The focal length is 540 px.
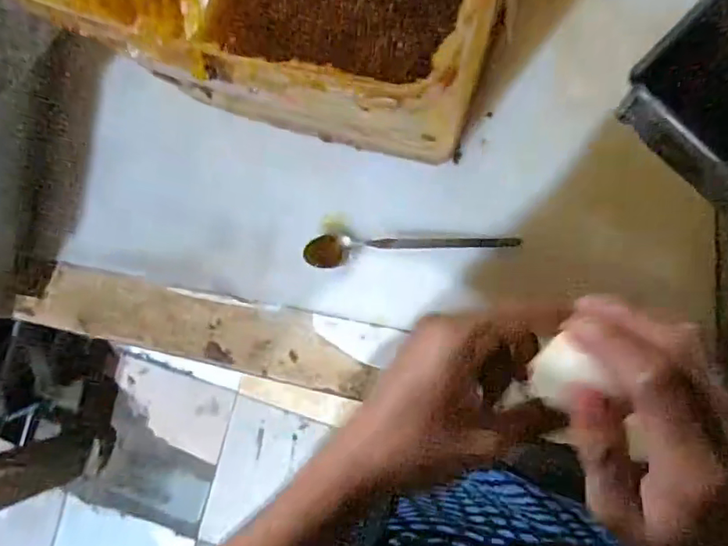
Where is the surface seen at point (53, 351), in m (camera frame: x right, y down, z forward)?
(-0.842, 0.213, 1.550)

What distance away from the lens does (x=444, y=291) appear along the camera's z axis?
1.543 ft

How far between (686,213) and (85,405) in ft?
5.532

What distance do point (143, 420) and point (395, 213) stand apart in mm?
1360

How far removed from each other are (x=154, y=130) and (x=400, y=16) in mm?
243

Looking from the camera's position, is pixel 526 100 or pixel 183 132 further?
pixel 183 132

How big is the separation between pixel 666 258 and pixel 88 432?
168.8 cm

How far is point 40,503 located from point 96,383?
350 millimetres

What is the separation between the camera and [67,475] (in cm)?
162.3

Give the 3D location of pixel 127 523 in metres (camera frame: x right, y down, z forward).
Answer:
(-0.688, 0.734, 1.644)

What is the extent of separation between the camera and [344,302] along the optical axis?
485 millimetres

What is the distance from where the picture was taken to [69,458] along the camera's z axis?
163.0 cm

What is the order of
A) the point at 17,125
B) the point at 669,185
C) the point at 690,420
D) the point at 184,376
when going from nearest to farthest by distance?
the point at 690,420, the point at 669,185, the point at 17,125, the point at 184,376

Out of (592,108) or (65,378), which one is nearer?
(592,108)

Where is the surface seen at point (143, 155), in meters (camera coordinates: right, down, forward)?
(-0.204, -0.109, 0.525)

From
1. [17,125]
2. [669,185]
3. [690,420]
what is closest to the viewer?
[690,420]

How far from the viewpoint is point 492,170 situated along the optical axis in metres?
0.465

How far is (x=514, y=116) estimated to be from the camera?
17.93 inches

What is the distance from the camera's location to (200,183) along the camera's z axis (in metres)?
0.515

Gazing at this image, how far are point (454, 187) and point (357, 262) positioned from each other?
0.107m

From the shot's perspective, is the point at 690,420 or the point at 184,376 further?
the point at 184,376

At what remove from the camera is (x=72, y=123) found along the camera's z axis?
53.4cm

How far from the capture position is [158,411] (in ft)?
5.157
